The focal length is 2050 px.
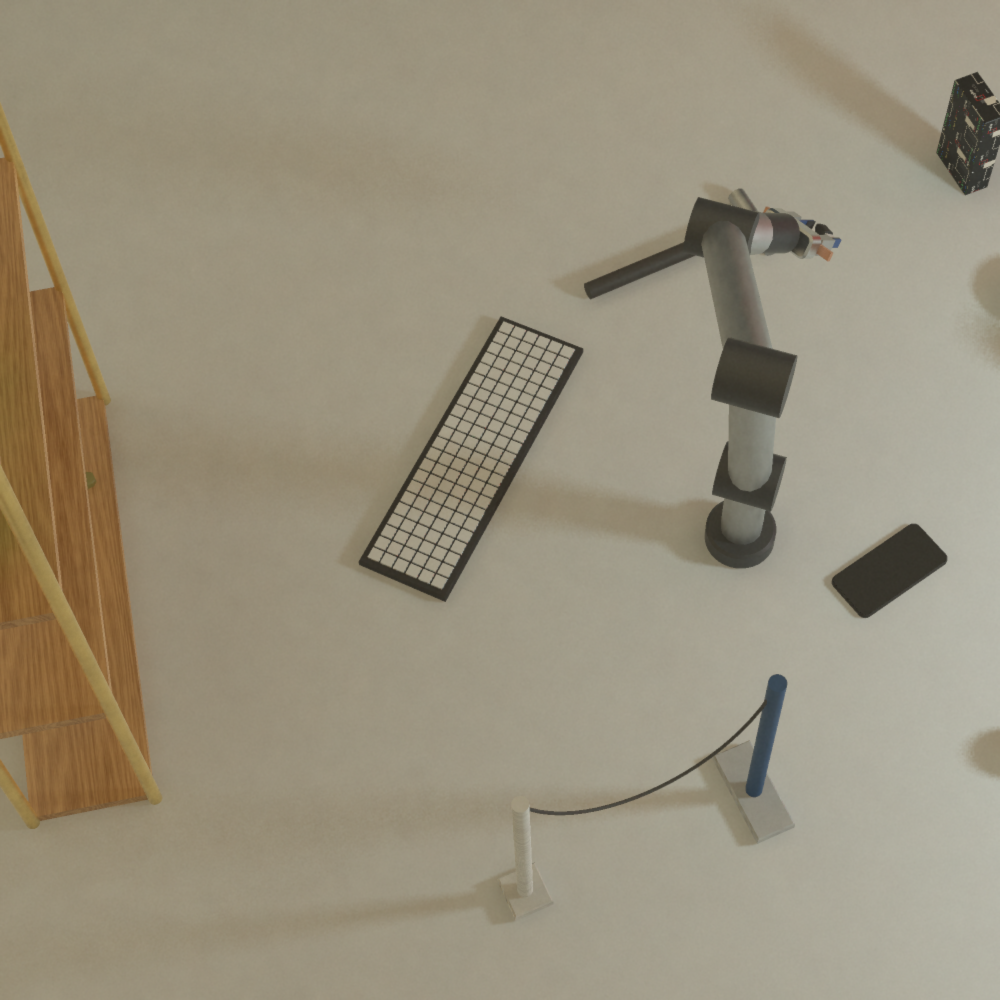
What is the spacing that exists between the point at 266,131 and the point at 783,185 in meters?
0.783

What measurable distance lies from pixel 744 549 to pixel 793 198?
2.000ft

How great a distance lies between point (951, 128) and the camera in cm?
297.5

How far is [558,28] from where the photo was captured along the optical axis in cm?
319.2

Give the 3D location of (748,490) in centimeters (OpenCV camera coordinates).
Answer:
(31.2, -1.2, 257.0)

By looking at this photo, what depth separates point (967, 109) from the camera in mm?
2905

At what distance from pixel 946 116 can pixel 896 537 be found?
663 millimetres

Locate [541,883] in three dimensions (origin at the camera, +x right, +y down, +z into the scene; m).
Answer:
(0.051, 0.471, 2.516)

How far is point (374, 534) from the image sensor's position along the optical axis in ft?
9.048

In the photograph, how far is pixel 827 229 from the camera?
2.701m

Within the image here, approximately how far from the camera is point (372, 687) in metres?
2.664

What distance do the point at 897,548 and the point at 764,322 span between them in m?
0.542

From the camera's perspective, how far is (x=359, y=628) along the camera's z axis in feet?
8.876

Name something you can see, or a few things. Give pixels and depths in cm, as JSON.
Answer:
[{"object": "box", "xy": [970, 133], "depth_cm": 292.4}, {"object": "keyboard", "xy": [471, 459], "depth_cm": 280.5}]

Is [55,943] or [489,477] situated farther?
[489,477]

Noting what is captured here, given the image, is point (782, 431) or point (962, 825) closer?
point (962, 825)

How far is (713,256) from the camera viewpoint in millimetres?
2453

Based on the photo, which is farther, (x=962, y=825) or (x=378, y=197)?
(x=378, y=197)
